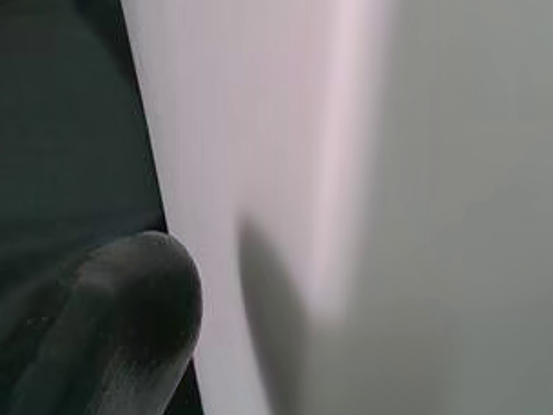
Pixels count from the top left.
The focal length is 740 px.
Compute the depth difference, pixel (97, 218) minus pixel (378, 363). 22.0 centimeters
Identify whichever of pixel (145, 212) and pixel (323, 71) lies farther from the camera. pixel (145, 212)
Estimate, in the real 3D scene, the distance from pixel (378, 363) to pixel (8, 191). 26.5 centimeters
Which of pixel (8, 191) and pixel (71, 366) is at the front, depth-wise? pixel (71, 366)
